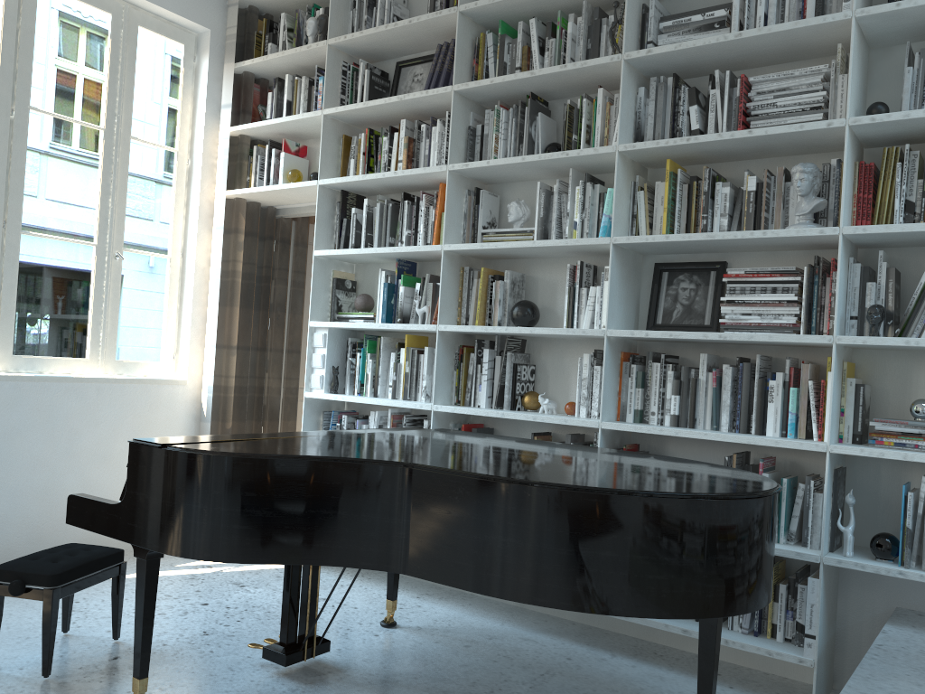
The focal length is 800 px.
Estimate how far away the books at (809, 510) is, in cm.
286.2
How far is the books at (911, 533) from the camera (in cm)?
263.3
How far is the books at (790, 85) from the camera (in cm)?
301.0
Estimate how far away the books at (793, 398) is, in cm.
296.6
